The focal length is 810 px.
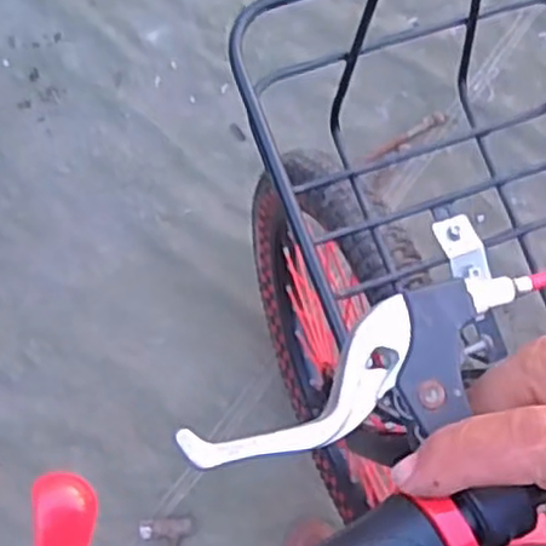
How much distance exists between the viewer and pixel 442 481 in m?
0.23

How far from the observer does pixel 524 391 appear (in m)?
0.25

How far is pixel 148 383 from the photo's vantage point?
1.11m

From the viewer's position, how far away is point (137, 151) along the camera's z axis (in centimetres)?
111.2

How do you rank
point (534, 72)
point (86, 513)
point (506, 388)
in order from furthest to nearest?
1. point (534, 72)
2. point (506, 388)
3. point (86, 513)

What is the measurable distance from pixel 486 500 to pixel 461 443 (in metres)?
0.03

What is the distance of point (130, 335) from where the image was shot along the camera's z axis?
1.10 metres

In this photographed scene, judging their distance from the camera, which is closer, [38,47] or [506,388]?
[506,388]

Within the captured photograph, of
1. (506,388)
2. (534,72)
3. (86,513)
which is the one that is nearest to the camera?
(86,513)

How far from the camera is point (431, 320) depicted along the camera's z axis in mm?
257

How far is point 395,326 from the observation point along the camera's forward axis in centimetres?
25.7

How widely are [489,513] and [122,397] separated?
3.055 feet

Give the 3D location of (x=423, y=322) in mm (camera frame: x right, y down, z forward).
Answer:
(47, 16, 257)

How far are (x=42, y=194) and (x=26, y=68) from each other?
0.18 metres

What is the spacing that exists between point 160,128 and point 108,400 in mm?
388

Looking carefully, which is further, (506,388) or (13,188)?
(13,188)

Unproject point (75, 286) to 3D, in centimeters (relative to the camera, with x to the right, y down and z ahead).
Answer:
(-27.8, 1.9, 111.9)

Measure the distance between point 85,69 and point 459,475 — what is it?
100.1 cm

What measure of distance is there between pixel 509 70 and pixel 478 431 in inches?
36.00

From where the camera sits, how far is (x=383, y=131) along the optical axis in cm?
108.3

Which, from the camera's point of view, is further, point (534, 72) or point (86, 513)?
point (534, 72)

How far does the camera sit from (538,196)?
42.17 inches

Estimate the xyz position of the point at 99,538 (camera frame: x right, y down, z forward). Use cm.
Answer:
(-25.0, 38.2, 114.7)
